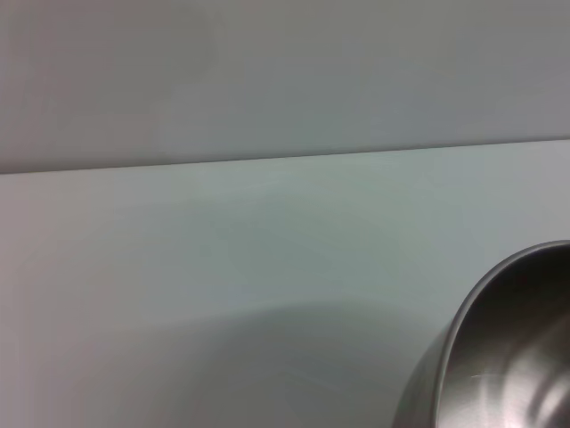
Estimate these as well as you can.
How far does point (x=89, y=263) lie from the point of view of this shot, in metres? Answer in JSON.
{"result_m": 0.314}
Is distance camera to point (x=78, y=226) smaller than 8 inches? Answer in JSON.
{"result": false}
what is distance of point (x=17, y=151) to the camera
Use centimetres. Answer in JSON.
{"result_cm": 33.7}
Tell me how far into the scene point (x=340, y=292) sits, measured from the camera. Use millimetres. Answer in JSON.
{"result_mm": 334}
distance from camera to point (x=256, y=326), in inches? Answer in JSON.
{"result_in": 12.2}
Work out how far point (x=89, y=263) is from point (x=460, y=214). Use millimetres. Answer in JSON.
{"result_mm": 251}
